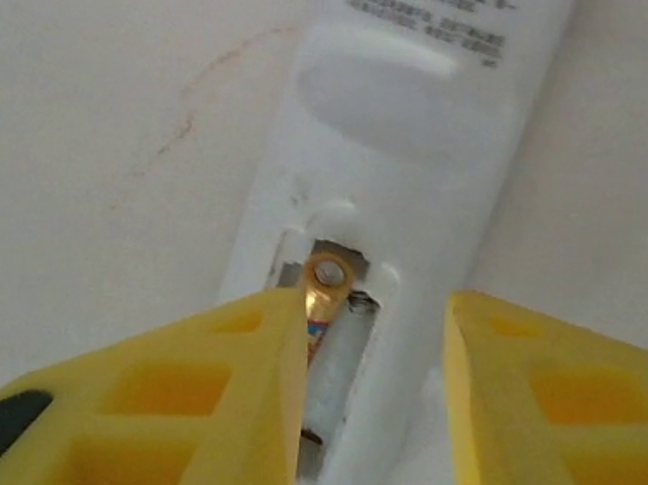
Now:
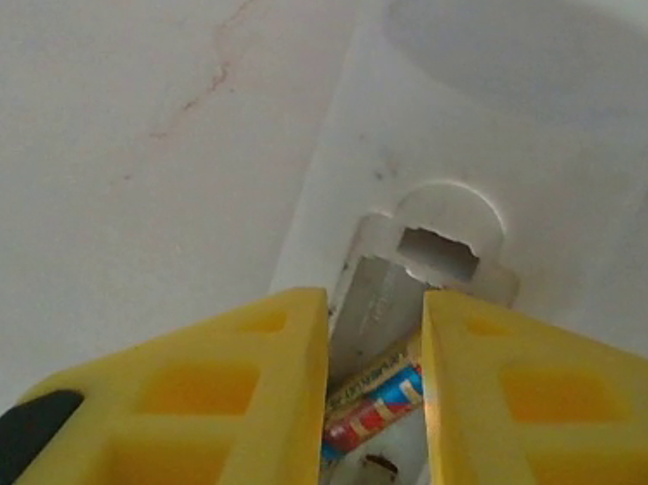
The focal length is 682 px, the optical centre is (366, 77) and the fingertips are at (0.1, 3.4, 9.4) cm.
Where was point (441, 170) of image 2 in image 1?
[338, 195]
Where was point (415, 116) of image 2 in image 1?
[319, 156]
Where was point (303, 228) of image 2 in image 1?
[242, 242]
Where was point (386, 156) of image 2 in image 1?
[299, 185]
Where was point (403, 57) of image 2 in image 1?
[310, 113]
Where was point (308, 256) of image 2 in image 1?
[247, 264]
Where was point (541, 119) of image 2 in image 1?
[408, 158]
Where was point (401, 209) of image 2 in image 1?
[311, 225]
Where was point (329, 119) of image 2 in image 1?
[261, 160]
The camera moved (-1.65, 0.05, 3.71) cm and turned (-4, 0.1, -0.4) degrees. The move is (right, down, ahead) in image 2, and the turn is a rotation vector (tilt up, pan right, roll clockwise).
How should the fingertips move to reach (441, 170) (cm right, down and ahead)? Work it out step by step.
Match in image 1: (338, 195)
Lens distortion: small
With the camera's turn undone = (338, 195) rotated by (4, -0.1, 0.4) degrees = (336, 146)
Parallax in x = 336 - 441 = -105 px
Pixels from centre = 336 - 366 = -30 px
Depth = (focal length × move right - pixels from centre × move ahead) / parallax = (682 × (-1.65) - (-30) × 3.71) / (-105) = (-1125.3 - (-111.3)) / (-105) = -1014 / (-105) = 9.7 cm
Right of the camera = (x - centre x) × depth / focal length = (441 - 366) × 9.7 / 682 = 1.1 cm
Down from the camera = (y - centre y) × depth / focal length = (170 - 77) × 9.7 / 682 = 1.3 cm
Offset = (right, down, depth) - fingertips = (1.1, 1.3, 9.7) - (0.1, 3.4, 9.4) = (1.0, -2.1, 0.3) cm
Between the fingers? maybe
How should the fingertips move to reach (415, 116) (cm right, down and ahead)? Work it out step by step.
Match in image 1: (319, 156)
Lens distortion: small
With the camera's turn undone = (319, 156) rotated by (4, -0.1, 0.4) degrees = (318, 108)
Parallax in x = 318 - 415 = -97 px
Pixels from centre = 318 - 366 = -48 px
Depth = (focal length × move right - pixels from centre × move ahead) / parallax = (682 × (-1.65) - (-48) × 3.71) / (-97) = (-1125.3 - (-178.08)) / (-97) = -947.22 / (-97) = 9.8 cm
Right of the camera = (x - centre x) × depth / focal length = (415 - 366) × 9.8 / 682 = 0.7 cm
Down from the camera = (y - centre y) × depth / focal length = (116 - 77) × 9.8 / 682 = 0.6 cm
Offset = (right, down, depth) - fingertips = (0.7, 0.6, 9.8) - (0.1, 3.4, 9.4) = (0.6, -2.8, 0.4) cm
Between the fingers? no
